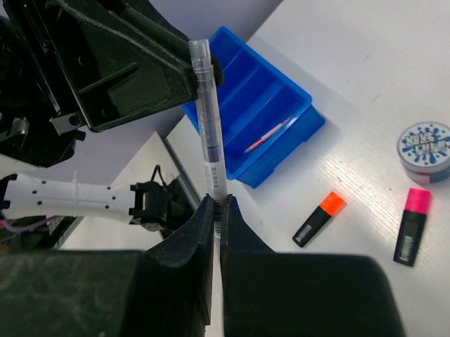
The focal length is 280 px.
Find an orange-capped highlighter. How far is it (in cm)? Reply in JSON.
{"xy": [333, 203], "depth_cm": 44.0}
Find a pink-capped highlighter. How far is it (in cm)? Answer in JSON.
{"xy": [415, 213], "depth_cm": 37.0}
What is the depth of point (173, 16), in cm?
63.6
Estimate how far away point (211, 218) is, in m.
0.109
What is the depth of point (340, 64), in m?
0.528
